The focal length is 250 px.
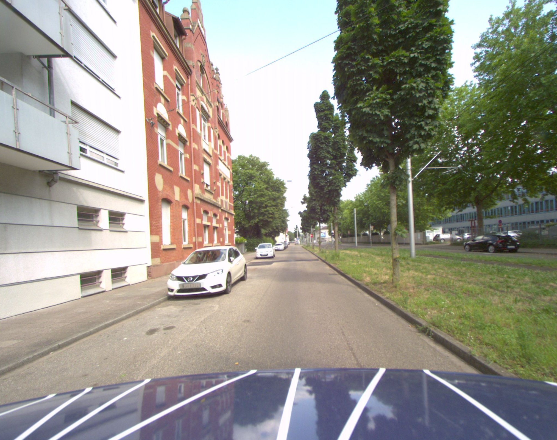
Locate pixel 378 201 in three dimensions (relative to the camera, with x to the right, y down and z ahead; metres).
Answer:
(16.69, -3.01, 40.45)

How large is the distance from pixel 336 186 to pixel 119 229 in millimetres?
11328

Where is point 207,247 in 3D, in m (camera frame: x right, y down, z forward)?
(-4.89, 1.96, 17.92)

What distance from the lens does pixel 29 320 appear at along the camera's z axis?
6121 mm

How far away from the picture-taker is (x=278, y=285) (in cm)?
945

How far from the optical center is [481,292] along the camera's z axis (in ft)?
19.4

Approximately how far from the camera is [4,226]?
6.16 m

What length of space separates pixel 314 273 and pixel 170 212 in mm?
8271

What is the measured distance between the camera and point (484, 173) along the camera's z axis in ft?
68.8

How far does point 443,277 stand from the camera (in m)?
8.21

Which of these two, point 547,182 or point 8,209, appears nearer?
point 8,209

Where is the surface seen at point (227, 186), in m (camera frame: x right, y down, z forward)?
(-4.89, -3.17, 25.65)

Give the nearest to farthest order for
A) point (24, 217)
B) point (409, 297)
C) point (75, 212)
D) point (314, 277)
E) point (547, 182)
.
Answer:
point (409, 297) → point (24, 217) → point (75, 212) → point (314, 277) → point (547, 182)

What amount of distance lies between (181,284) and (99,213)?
426cm

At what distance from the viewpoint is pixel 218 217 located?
2128 centimetres

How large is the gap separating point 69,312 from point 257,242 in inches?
1465

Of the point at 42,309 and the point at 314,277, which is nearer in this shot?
the point at 42,309

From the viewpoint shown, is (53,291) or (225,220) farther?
(225,220)

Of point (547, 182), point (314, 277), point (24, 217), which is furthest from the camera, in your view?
point (547, 182)

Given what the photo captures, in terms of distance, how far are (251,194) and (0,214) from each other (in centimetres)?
3587

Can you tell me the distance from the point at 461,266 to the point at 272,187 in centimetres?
4162

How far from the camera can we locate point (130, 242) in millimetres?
10330

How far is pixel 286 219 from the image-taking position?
7161 centimetres
